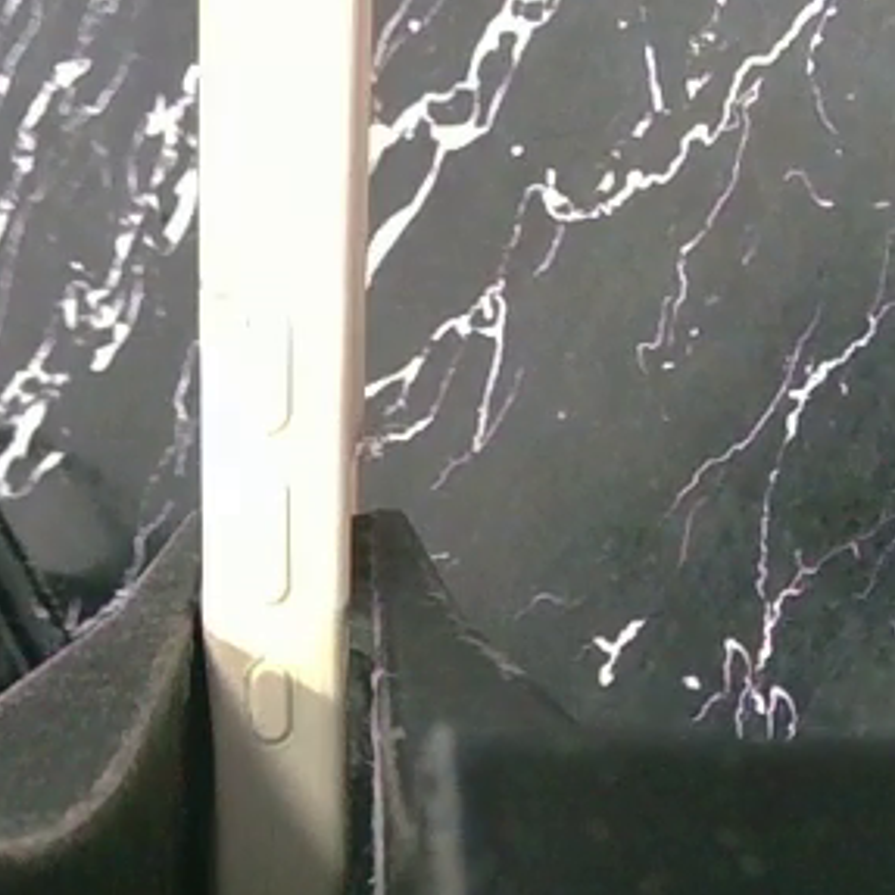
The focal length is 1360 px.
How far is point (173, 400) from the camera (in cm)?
42.5
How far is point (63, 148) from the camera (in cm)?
51.4
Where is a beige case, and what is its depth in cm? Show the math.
Pixel: (279, 82)
Opposite edges: (201, 308), (360, 308)
Size in pixels = 360 - 201 = 159 px
Actual size: about 1.2 cm
Depth = focal length * actual size / size in pixels = 1360 * 1.2 / 159 = 10.3 cm
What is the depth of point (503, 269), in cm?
32.9
